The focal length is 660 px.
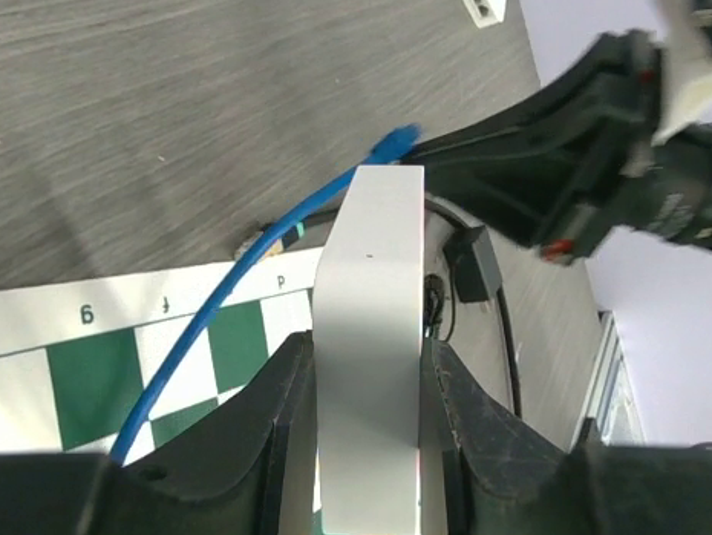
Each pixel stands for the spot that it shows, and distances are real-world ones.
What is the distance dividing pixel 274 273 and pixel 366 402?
199 mm

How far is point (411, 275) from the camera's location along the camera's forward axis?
0.439 feet

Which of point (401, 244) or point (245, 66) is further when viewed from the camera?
point (245, 66)

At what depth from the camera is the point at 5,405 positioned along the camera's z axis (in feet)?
0.705

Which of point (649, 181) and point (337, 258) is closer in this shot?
point (337, 258)

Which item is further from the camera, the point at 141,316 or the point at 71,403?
the point at 141,316

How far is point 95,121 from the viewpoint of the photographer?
0.845ft

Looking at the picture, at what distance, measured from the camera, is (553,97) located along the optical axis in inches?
11.83

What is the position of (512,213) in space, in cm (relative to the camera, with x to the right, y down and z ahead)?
(8.0, -2.7, 33.7)

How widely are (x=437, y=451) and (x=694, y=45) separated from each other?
213mm

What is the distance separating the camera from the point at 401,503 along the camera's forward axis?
0.150 meters

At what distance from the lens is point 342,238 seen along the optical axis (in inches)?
5.85

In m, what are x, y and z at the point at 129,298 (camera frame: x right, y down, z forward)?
(-0.088, 0.012, 0.259)

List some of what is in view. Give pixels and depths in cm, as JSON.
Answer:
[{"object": "white switch", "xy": [371, 310], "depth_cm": 13.3}]

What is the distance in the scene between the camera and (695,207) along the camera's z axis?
28.9 cm

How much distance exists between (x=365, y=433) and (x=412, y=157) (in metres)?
0.218

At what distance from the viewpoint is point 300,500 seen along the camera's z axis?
0.115 metres

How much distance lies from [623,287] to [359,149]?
598 mm
